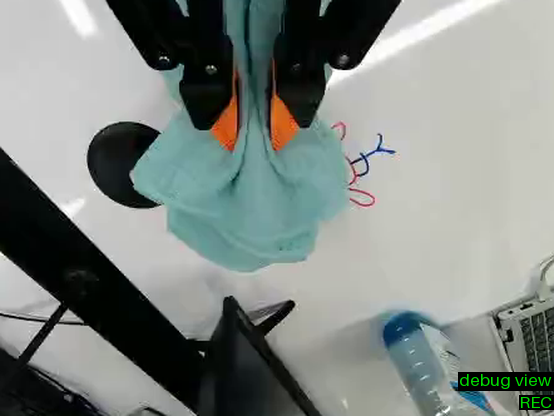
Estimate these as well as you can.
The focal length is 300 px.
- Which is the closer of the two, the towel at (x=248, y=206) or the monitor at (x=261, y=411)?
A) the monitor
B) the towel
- B) the towel
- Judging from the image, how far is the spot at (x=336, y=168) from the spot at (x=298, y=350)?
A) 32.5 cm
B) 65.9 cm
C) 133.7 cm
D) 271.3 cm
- A) 32.5 cm
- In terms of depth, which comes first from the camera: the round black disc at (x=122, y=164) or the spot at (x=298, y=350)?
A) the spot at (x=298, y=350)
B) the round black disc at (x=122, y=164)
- B) the round black disc at (x=122, y=164)
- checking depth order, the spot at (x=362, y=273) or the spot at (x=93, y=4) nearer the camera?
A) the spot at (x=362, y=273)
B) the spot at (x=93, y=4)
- B) the spot at (x=93, y=4)
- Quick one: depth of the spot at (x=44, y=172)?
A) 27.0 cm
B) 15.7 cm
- A) 27.0 cm
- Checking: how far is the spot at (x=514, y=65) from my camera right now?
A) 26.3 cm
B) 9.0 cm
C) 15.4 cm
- A) 26.3 cm
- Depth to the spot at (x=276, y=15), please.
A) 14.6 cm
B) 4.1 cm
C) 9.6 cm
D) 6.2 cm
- A) 14.6 cm
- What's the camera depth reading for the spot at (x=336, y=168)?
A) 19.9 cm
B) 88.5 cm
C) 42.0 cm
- A) 19.9 cm
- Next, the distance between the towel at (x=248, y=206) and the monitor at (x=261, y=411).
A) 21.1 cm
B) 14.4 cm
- A) 21.1 cm
